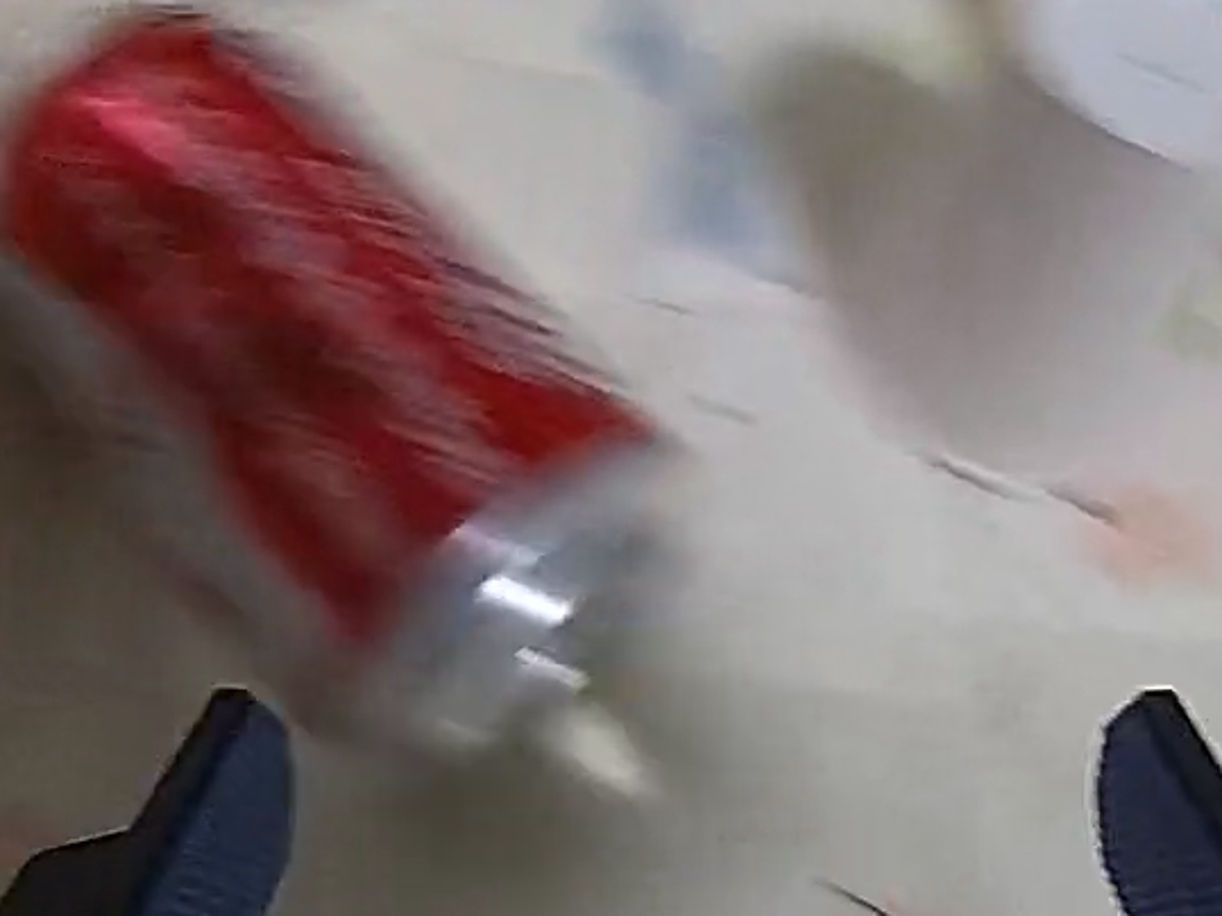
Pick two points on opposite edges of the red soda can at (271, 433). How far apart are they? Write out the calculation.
True size ≈ 6.0 cm
Endpoints: (160, 540), (468, 245)
Size in the image = √((468 - 160)² + (540 - 245)²) = 426 px
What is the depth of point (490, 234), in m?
0.27
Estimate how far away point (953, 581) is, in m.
0.24
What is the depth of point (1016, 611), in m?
0.24
